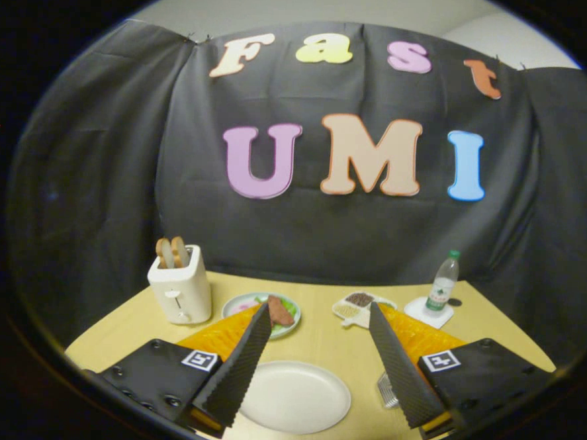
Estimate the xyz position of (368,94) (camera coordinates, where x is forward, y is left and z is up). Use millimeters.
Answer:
(563, -223, 471)

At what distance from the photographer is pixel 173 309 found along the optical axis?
1.421 feet

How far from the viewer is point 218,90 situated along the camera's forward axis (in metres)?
0.648

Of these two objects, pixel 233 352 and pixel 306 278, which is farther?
pixel 306 278

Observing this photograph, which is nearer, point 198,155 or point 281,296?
point 281,296

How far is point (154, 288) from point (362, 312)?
1.773 feet

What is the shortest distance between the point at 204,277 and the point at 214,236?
0.263 metres

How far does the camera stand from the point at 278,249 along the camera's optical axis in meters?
0.771

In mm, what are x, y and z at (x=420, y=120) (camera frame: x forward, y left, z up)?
(552, -401, 382)

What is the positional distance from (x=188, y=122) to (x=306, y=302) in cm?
85.6

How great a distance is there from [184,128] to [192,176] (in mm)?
237

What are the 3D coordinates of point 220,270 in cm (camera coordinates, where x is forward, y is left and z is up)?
(84.5, 31.0, -23.4)

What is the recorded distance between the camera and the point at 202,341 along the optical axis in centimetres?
9.0

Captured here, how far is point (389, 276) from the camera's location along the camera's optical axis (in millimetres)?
723

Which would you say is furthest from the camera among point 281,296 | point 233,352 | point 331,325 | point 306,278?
point 306,278

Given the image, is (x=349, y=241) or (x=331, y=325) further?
(x=349, y=241)

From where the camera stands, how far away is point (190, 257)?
0.578m

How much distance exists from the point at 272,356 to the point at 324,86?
34.49 inches

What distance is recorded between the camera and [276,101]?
2.052 ft

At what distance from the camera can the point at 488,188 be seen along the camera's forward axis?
55.1 centimetres

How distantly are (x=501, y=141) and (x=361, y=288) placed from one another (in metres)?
0.851

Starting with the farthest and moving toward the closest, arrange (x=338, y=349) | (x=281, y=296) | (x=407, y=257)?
(x=407, y=257), (x=281, y=296), (x=338, y=349)

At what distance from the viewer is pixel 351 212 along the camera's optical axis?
688 millimetres
